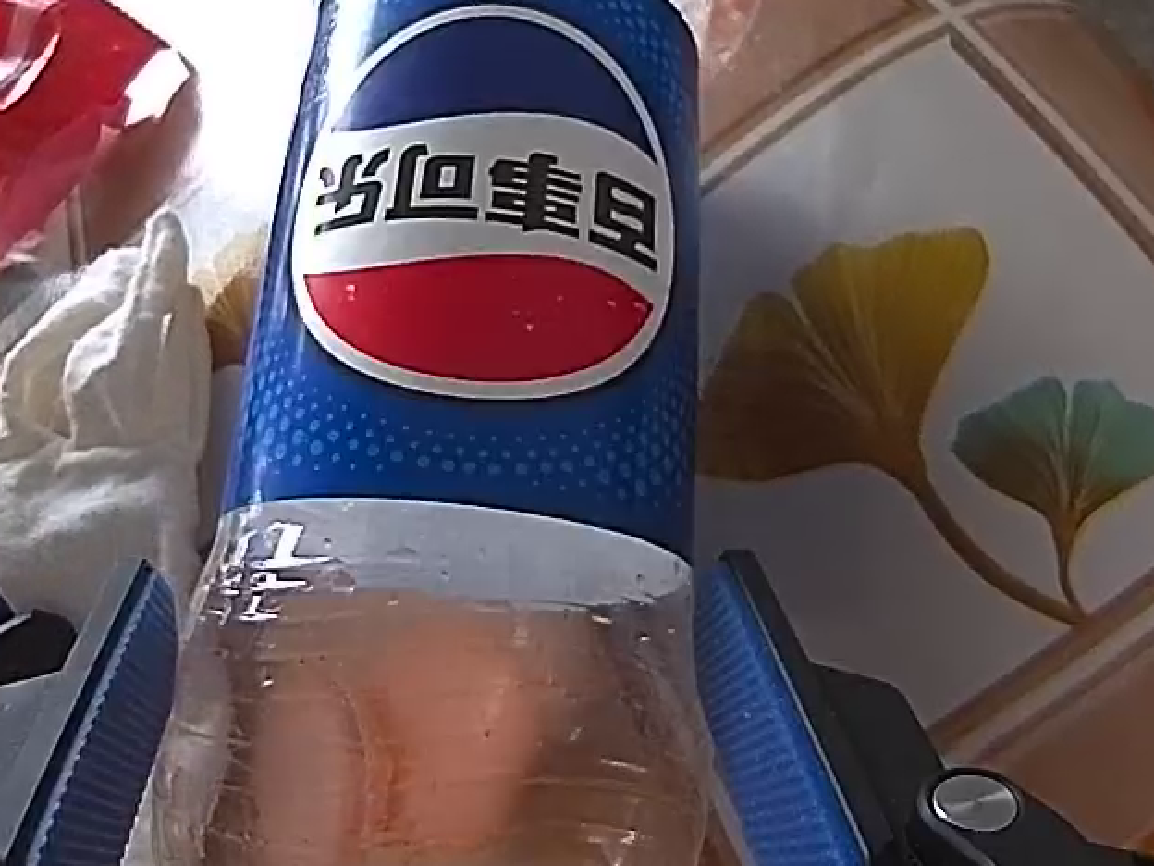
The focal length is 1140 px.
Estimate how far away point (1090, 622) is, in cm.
12.6
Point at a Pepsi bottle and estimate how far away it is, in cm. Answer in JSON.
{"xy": [431, 765], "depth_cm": 10.8}
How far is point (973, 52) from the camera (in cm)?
17.5
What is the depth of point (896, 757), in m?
0.086
